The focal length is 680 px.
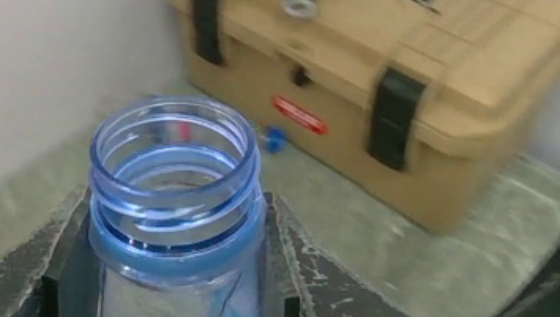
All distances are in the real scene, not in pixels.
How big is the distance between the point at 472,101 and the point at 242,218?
0.542 meters

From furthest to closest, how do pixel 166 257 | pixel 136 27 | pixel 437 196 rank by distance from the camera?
pixel 136 27
pixel 437 196
pixel 166 257

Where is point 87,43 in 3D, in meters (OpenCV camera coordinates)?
(-0.235, -0.140, 0.805)

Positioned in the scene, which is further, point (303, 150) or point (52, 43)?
point (303, 150)

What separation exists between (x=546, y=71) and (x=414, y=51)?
0.448 ft

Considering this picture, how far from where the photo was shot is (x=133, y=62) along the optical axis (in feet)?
2.891

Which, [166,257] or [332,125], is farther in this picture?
[332,125]

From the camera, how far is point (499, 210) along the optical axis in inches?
32.21

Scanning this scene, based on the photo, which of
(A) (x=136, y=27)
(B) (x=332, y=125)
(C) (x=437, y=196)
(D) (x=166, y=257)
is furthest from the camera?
(A) (x=136, y=27)

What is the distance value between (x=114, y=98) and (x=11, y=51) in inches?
7.26

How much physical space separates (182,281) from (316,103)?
658 mm

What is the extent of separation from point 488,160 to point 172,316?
614mm

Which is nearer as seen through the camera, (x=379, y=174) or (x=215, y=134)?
(x=215, y=134)

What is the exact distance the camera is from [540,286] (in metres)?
0.336

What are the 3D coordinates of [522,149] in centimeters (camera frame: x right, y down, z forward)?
(31.5, -1.4, 92.4)

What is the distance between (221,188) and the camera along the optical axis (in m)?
0.124

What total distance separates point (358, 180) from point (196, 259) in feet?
2.320

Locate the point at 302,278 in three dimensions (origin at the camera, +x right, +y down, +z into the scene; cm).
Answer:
(0.3, 1.7, 9.7)

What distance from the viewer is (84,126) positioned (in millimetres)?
875

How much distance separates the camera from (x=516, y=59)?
2.193 feet

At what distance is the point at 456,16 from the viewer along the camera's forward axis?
2.319ft

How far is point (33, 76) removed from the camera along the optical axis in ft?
2.528

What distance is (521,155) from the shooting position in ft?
3.044
